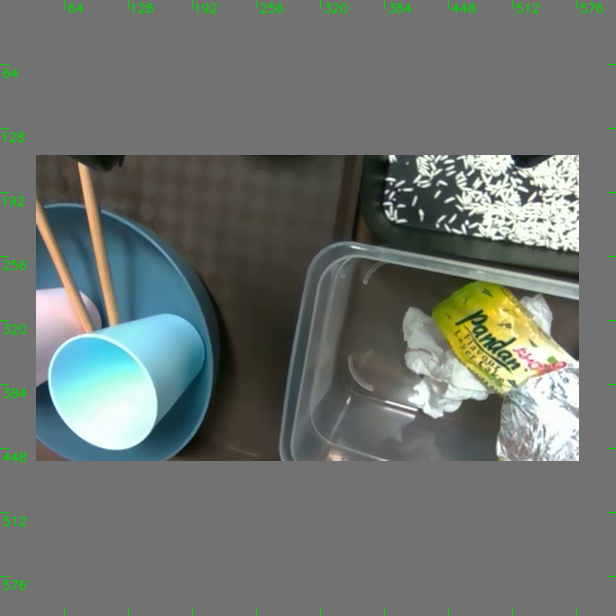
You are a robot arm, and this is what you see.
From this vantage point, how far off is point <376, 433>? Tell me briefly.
It's about 26.5 cm away.
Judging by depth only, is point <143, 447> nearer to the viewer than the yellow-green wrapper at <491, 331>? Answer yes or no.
no
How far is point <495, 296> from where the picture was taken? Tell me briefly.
It's about 24.5 cm away.
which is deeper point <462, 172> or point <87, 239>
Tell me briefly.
Point <87, 239> is more distant.
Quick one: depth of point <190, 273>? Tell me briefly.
27.7 cm, roughly.
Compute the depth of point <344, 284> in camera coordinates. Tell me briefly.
26.4 cm, roughly.
